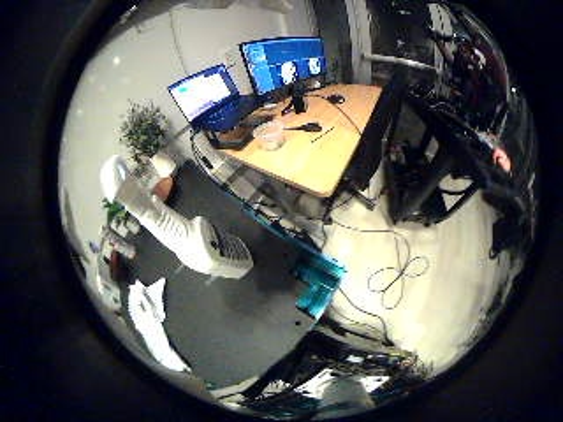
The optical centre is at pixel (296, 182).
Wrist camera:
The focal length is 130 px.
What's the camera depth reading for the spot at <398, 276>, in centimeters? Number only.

68.8

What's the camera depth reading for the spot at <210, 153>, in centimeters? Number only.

77.1

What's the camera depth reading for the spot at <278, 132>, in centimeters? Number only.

44.2

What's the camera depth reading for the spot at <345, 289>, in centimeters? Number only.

73.4

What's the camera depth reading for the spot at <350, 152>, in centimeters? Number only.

41.5

